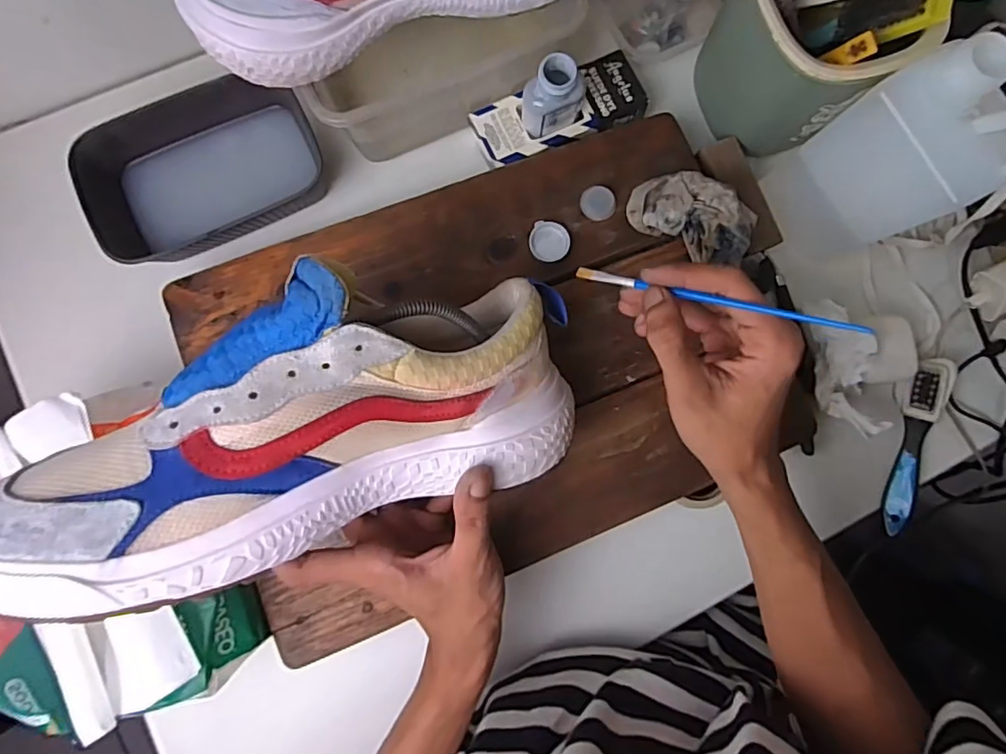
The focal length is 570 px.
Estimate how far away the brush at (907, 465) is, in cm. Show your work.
Edge pixels: (941, 358), (884, 532)
Physical size across the line of sight ≈ 14.8 cm
Size in pixels = √((941 - 884)² + (532 - 358)²) = 183 px
Distance from the camera = focal length × physical size / size in pixels = 570 × 14.8 / 183 = 46.1 cm
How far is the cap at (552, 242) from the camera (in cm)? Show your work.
Edge pixels: (528, 241), (571, 241)
Physical size across the line of sight ≈ 3.3 cm
Size in pixels = 571 - 528 = 43 px
Distance from the camera = focal length × physical size / size in pixels = 570 × 3.3 / 43 = 43.7 cm
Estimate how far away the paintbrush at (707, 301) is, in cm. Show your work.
Edge pixels: (576, 273), (874, 333)
Physical size across the line of sight ≈ 17.1 cm
Size in pixels = √((874 - 576)² + (333 - 273)²) = 304 px
Distance from the camera = focal length × physical size / size in pixels = 570 × 17.1 / 304 = 32.1 cm
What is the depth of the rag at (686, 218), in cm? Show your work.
Edge pixels: (633, 189), (749, 252)
Physical size across the line of sight ≈ 9.9 cm
Size in pixels = √((749 - 633)² + (252 - 189)²) = 132 px
Distance from the camera = focal length × physical size / size in pixels = 570 × 9.9 / 132 = 42.8 cm
